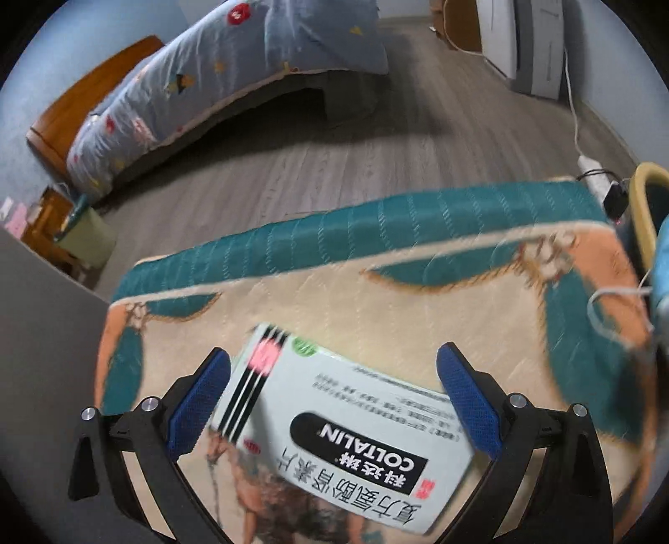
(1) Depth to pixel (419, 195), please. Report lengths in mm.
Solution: 151 mm
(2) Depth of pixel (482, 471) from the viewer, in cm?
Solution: 8 cm
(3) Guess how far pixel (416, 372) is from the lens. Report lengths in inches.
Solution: 5 in
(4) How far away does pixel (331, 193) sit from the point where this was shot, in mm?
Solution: 535 mm
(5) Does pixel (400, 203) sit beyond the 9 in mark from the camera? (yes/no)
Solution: No
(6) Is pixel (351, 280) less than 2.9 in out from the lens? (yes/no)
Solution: No
